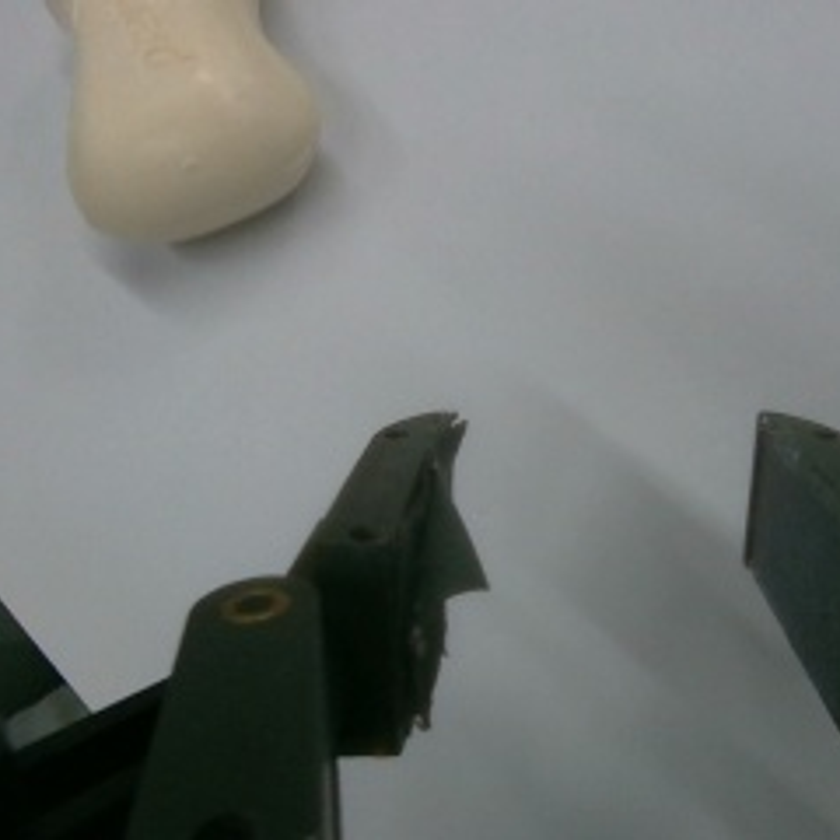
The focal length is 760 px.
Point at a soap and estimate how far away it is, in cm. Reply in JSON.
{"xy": [180, 120], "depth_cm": 14.1}
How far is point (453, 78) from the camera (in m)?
0.178
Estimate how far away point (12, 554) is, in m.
0.144
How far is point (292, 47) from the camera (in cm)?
18.8
